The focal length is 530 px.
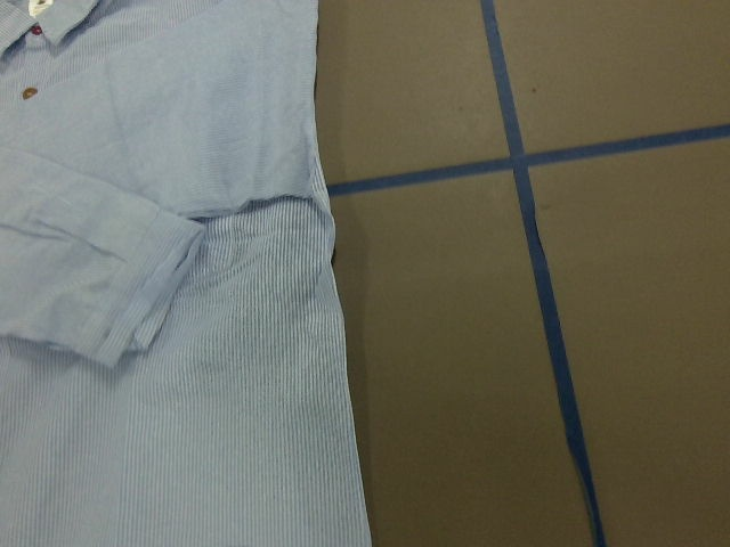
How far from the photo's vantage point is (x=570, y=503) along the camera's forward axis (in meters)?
0.298

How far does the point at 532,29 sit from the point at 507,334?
23.8 centimetres

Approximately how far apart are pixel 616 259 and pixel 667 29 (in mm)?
186

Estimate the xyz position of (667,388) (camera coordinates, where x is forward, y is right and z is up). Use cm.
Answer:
(30.8, 17.6, -6.8)

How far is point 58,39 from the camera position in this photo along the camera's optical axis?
0.467m

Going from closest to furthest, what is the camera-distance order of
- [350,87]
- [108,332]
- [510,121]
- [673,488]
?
1. [673,488]
2. [108,332]
3. [510,121]
4. [350,87]

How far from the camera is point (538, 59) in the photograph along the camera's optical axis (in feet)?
1.286

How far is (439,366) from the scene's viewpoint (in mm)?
333

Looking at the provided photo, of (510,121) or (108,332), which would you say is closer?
(108,332)

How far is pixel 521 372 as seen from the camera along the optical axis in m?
0.324

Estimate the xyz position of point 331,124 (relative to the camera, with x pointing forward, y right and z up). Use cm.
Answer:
(40.3, -2.7, 11.2)

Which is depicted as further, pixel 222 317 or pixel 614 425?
pixel 222 317

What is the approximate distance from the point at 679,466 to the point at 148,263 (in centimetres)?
35.5

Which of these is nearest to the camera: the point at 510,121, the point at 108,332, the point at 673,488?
the point at 673,488

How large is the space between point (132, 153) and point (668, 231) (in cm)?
39.2

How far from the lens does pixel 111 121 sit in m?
0.433

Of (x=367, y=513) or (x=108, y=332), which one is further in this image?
(x=108, y=332)

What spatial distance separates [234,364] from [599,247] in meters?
0.250

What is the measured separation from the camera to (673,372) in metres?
0.311

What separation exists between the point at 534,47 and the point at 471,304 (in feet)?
0.677

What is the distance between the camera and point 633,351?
12.50 inches

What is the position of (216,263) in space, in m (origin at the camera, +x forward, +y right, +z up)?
(0.376, -0.107, 0.006)

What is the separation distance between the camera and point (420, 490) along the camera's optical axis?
312 millimetres
